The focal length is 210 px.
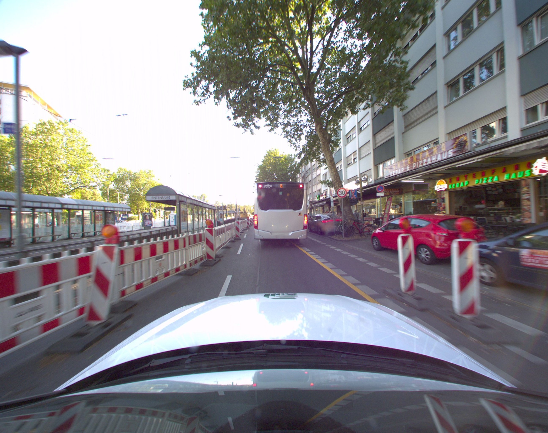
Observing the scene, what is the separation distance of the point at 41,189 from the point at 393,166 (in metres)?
46.9

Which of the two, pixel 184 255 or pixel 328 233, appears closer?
pixel 184 255

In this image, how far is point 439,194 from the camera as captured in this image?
12332mm

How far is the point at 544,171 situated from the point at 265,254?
1083 cm

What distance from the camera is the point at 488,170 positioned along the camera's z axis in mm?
9518

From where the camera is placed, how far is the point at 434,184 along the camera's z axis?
12610 millimetres

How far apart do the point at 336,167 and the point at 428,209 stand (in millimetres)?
8180

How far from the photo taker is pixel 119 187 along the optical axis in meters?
61.1

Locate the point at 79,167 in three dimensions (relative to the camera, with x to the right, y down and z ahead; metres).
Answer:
(-33.72, -8.00, 34.85)

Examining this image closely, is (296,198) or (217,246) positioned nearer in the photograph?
(217,246)

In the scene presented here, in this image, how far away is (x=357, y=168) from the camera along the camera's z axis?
75.6 ft

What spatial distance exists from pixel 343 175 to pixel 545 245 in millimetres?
23579

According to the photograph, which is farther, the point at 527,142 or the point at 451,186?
the point at 451,186

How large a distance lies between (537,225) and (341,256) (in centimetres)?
481

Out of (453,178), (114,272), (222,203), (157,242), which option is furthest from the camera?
(222,203)

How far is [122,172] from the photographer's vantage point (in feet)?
214

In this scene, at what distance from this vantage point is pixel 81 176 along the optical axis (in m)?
36.1

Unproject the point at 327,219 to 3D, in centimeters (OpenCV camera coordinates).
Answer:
(362, 32, 1493)

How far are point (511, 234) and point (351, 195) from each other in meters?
11.7

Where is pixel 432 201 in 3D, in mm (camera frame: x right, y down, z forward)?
(11313, -986, 15008)

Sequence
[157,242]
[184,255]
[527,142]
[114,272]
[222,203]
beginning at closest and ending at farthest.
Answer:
[114,272], [157,242], [184,255], [527,142], [222,203]

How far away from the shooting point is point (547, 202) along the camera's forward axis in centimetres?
764

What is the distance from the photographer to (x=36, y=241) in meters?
13.4
